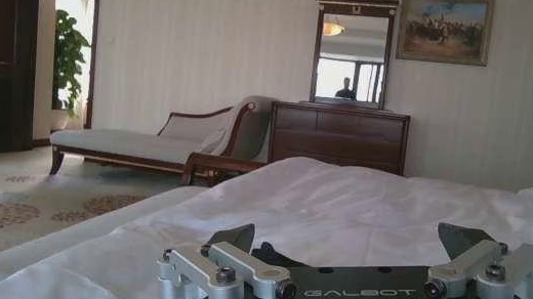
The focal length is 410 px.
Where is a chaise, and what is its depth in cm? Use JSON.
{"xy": [232, 133], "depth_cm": 310.6}
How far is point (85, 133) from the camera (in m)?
3.381
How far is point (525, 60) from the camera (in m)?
3.384
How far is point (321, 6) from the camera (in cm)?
355.7
